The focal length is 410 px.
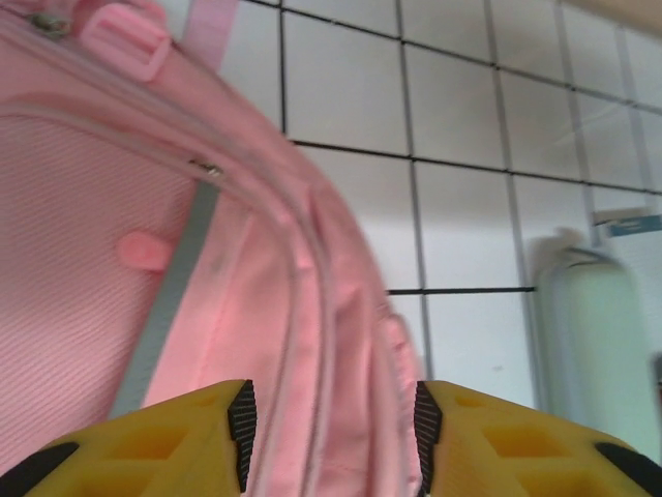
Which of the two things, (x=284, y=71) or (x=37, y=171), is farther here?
(x=284, y=71)

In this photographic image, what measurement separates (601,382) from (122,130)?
340 millimetres

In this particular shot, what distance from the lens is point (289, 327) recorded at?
190mm

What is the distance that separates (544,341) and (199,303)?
0.28m

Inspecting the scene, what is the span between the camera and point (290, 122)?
27.4 centimetres

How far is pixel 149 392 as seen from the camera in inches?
6.04

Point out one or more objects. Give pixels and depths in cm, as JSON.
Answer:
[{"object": "grey reflective strip", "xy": [166, 300], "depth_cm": 16.2}]

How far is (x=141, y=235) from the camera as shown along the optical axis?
0.16 metres

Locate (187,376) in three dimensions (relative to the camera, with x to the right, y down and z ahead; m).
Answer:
(-0.057, 0.051, 0.164)

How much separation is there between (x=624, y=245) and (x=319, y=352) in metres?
0.36

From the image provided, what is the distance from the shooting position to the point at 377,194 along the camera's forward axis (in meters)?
0.29

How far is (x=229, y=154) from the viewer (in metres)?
0.20

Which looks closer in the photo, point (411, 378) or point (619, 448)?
point (619, 448)

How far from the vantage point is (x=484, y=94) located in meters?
0.35

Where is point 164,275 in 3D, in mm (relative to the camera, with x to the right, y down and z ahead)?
(-66, 10, 164)

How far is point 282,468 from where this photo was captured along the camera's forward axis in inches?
7.00

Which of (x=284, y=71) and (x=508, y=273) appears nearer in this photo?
(x=284, y=71)

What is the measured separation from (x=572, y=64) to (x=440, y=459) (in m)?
0.47
